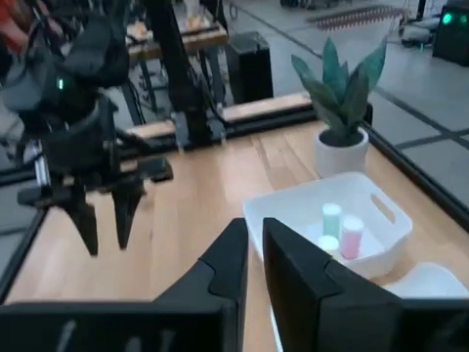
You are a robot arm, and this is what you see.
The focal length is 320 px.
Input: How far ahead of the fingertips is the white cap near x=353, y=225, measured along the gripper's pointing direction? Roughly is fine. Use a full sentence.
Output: Only counting the approach direction, the white cap near x=353, y=225 is forward of the fingertip plane by 28 cm.
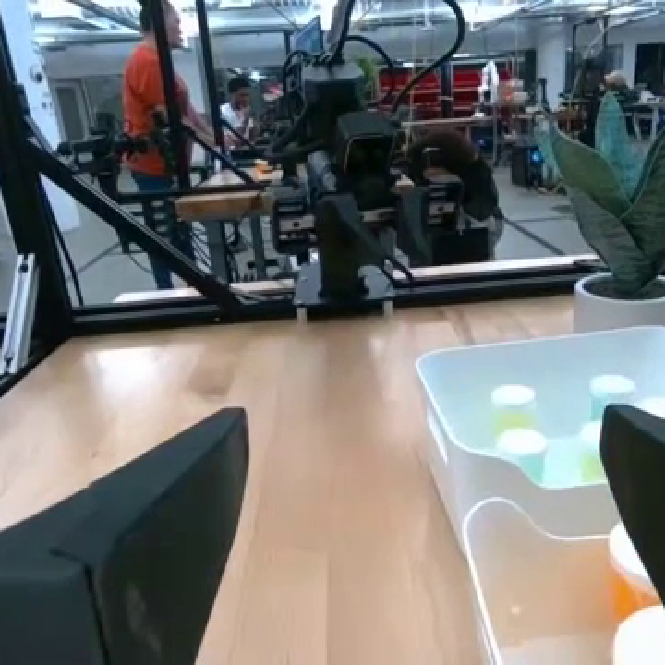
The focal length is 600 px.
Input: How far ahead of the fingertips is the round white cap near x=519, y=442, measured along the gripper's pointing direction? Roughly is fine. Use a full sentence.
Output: Only counting the approach direction, the round white cap near x=519, y=442 is forward of the fingertip plane by 19 cm.
